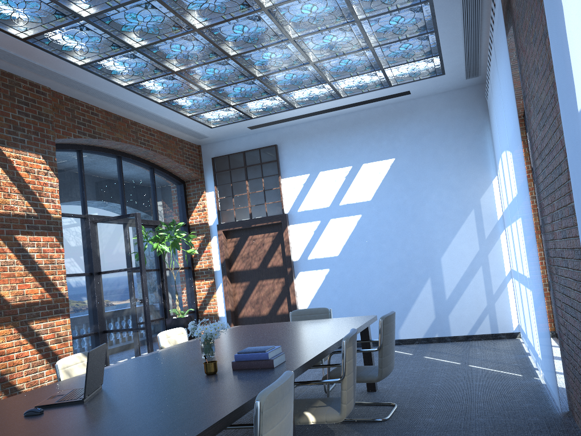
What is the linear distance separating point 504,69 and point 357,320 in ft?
9.40

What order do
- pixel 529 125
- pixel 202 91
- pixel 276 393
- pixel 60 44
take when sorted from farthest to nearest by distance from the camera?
pixel 202 91 > pixel 60 44 > pixel 529 125 > pixel 276 393

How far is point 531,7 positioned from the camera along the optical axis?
3328mm

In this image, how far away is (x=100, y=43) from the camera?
5296 mm

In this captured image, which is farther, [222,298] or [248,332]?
[222,298]

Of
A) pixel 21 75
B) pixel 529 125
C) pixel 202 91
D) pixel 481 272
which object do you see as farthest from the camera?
pixel 481 272

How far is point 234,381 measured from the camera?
9.60 ft

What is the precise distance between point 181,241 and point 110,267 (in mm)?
1614

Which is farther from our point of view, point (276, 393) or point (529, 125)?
point (529, 125)

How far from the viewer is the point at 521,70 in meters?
4.22

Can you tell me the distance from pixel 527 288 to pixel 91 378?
4.48 meters

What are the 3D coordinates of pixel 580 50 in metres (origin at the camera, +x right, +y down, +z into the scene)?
(1.12, -0.73, 1.95)

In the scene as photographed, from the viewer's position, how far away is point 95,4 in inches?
180

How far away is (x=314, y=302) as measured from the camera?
881cm

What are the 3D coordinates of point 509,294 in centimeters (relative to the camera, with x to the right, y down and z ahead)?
(337, 87, 774)

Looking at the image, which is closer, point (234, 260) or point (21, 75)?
point (21, 75)

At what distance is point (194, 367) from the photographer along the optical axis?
3.57m

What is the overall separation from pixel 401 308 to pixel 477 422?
4.18 m

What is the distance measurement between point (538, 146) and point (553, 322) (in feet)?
14.9

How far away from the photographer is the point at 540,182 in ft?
13.1

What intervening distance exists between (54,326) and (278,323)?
259 cm

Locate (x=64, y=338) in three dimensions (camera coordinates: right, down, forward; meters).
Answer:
(-2.67, 1.18, 5.93)

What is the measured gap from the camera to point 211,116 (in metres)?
8.05
